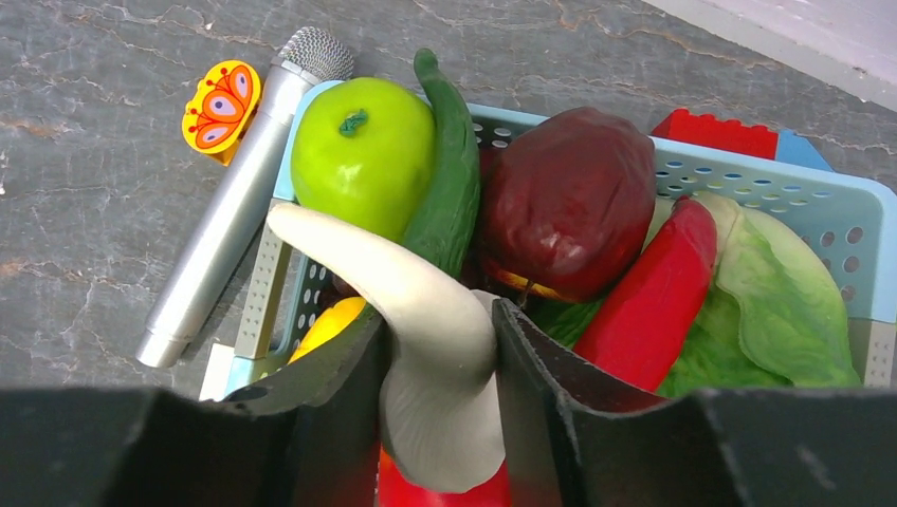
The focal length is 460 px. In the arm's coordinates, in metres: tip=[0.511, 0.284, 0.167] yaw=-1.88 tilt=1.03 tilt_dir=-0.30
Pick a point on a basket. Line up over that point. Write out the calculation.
Basket: pixel (836, 208)
Where the gripper would land: (441, 306)
Offset right in the image ≈ 0.197 m
Offset up in the image ≈ 0.050 m
Image right, in the arm's axes = (cos(yaw), sin(yaw)) = (cos(-1.88), sin(-1.88)) = (-0.304, -0.953)
Image up, in the arm's axes = (-sin(yaw), cos(yaw)) = (0.953, -0.304)
Move = offset right · image right + offset up · image up = 0.197 · (-0.304, -0.953) + 0.050 · (0.953, -0.304) = (-0.012, -0.203) m
New position = tip + move = (0.511, 0.284) + (-0.012, -0.203) = (0.499, 0.081) m
Length of the move = √((-0.012)² + (-0.203)²) = 0.203 m
Lined up before the move (within 0.02 m)? 0.203 ≥ 0.02, so no
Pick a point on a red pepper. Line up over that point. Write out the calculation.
Red pepper: pixel (630, 342)
Where the gripper would land: (441, 306)
Offset right in the image ≈ 0.065 m
Offset up in the image ≈ -0.013 m
Image right, in the arm's axes = (cos(yaw), sin(yaw)) = (cos(-1.88), sin(-1.88)) = (-0.304, -0.953)
Image up, in the arm's axes = (-sin(yaw), cos(yaw)) = (0.953, -0.304)
Move = offset right · image right + offset up · image up = 0.065 · (-0.304, -0.953) + (-0.013) · (0.953, -0.304) = (-0.032, -0.058) m
New position = tip + move = (0.511, 0.284) + (-0.032, -0.058) = (0.479, 0.226) m
Length of the move = √((-0.032)² + (-0.058)²) = 0.066 m
Lined up before the move (within 0.02 m)? 0.066 ≥ 0.02, so no
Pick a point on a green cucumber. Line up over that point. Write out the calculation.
Green cucumber: pixel (440, 227)
Where the gripper would land: (441, 306)
Offset right in the image ≈ -0.001 m
Offset up in the image ≈ 0.029 m
Image right, in the arm's axes = (cos(yaw), sin(yaw)) = (cos(-1.88), sin(-1.88)) = (-0.304, -0.953)
Image up, in the arm's axes = (-sin(yaw), cos(yaw)) = (0.953, -0.304)
Move = offset right · image right + offset up · image up = -0.001 · (-0.304, -0.953) + 0.029 · (0.953, -0.304) = (0.028, -0.008) m
New position = tip + move = (0.511, 0.284) + (0.028, -0.008) = (0.539, 0.276) m
Length of the move = √(0.028² + (-0.008)²) = 0.029 m
Lined up before the move (within 0.02 m)? 0.029 ≥ 0.02, so no
